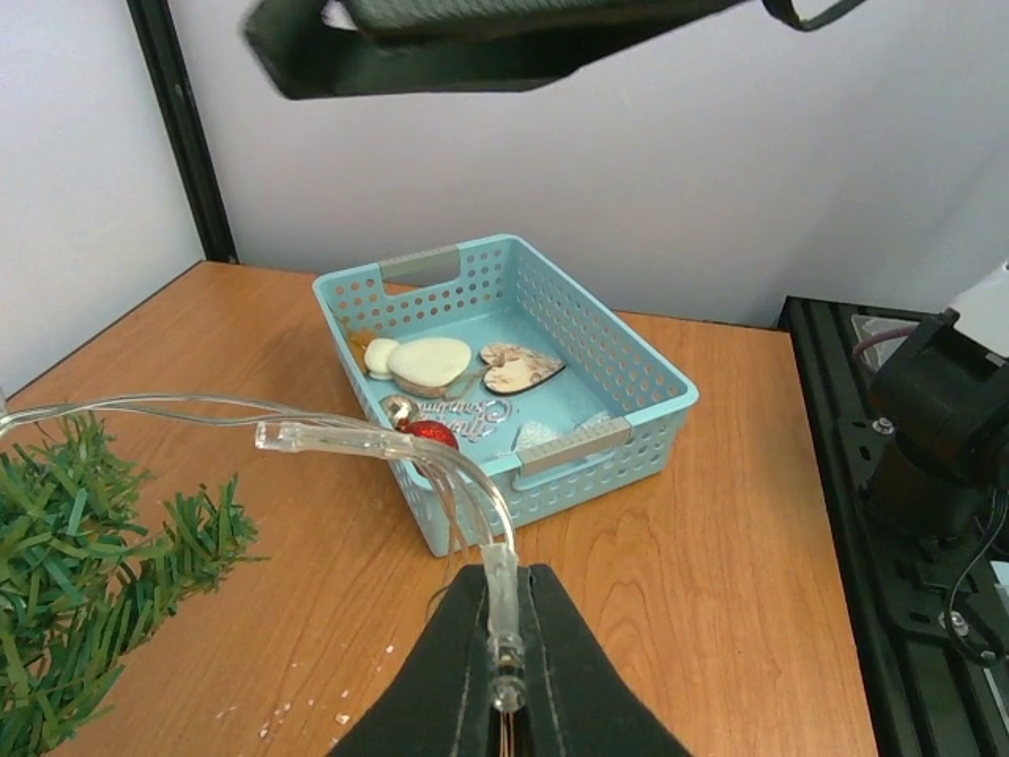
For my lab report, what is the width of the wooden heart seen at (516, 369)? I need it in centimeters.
6.9 centimetres or so.

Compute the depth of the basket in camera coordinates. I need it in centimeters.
The depth is 65.0 centimetres.

